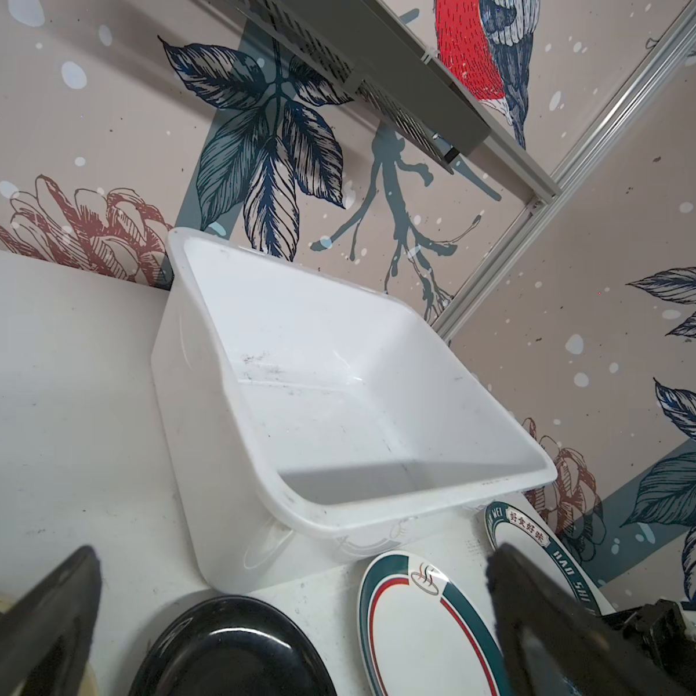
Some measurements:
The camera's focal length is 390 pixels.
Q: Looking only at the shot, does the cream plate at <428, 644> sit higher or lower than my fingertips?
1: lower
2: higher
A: 1: lower
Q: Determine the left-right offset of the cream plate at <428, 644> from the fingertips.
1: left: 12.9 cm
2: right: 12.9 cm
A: 2: right: 12.9 cm
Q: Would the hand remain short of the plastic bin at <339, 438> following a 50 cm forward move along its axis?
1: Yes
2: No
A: 2: No
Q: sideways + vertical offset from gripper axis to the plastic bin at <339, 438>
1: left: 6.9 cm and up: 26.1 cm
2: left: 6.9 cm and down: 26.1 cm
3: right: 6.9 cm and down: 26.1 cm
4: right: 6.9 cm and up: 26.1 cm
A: 3: right: 6.9 cm and down: 26.1 cm
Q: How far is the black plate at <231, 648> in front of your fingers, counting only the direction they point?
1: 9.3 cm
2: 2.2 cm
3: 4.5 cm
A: 1: 9.3 cm
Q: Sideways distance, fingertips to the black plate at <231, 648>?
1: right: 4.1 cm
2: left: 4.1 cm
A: 2: left: 4.1 cm
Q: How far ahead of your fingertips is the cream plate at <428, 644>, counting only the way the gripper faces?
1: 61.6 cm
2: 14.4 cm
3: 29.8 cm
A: 2: 14.4 cm
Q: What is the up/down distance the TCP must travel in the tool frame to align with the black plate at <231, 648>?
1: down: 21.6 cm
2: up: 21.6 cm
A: 1: down: 21.6 cm
